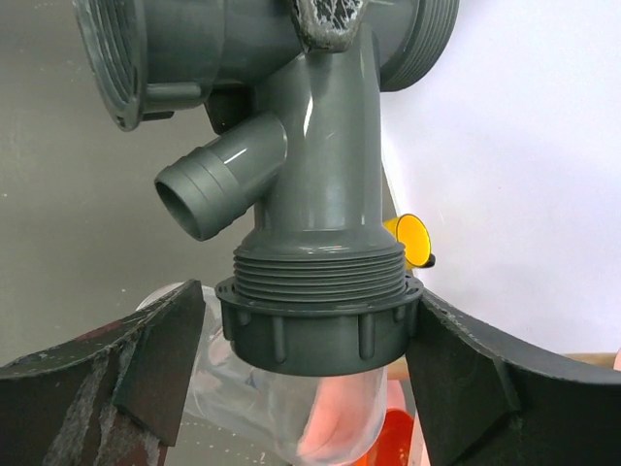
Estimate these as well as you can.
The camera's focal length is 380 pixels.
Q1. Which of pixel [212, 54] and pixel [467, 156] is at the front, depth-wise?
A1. Pixel [212, 54]

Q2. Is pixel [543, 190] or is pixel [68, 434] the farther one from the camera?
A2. Pixel [543, 190]

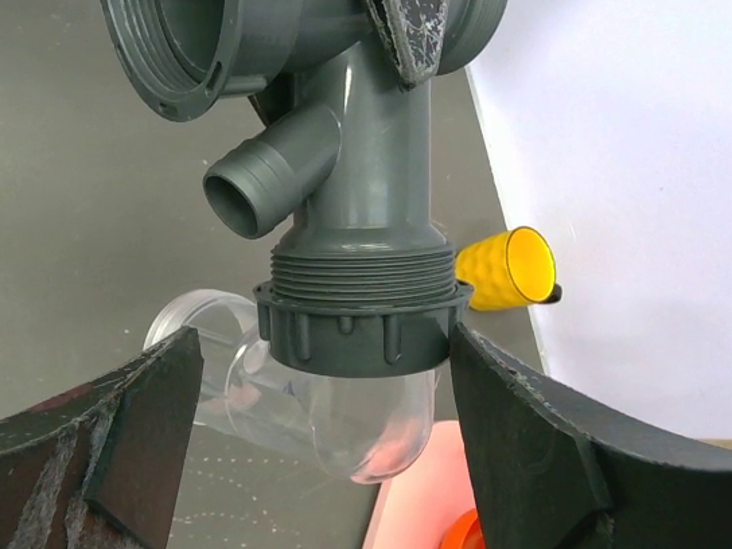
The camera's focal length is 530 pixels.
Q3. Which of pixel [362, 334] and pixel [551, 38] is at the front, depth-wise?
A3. Pixel [362, 334]

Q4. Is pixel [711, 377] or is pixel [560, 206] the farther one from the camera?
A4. Pixel [560, 206]

